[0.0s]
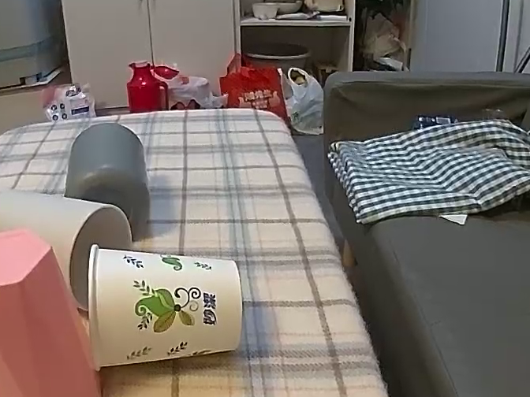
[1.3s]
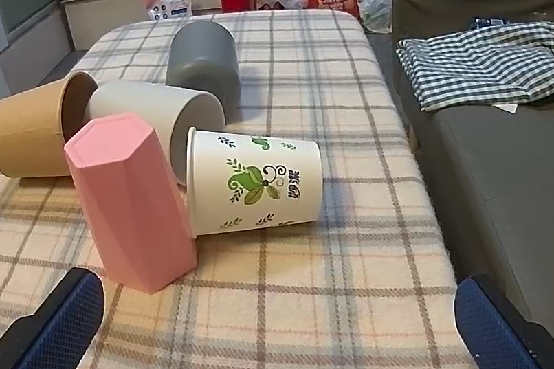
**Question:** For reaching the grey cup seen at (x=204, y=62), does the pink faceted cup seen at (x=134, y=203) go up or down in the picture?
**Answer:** Up.

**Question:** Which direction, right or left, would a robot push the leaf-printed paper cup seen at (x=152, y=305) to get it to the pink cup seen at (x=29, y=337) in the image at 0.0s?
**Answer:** Left.

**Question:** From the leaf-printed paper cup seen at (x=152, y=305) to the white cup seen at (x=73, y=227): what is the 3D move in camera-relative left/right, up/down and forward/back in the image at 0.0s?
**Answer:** 5 centimetres to the left, 4 centimetres up, 4 centimetres forward.

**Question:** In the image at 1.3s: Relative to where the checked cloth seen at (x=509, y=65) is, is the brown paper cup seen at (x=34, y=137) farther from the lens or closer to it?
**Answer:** Closer.

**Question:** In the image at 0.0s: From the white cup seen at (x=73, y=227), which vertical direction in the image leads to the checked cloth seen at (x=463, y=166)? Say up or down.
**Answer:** Up.

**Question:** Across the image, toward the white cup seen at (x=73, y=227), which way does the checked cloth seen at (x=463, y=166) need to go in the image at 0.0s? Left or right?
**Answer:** Left.

